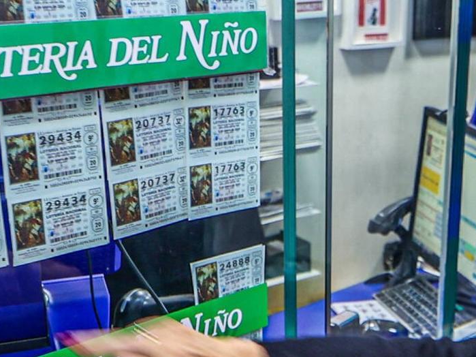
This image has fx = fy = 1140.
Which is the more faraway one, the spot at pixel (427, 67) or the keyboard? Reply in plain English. the spot at pixel (427, 67)
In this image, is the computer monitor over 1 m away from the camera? yes
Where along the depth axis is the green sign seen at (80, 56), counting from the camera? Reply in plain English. Close to 1.24 m.
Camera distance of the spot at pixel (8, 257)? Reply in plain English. Around 1.26 m.
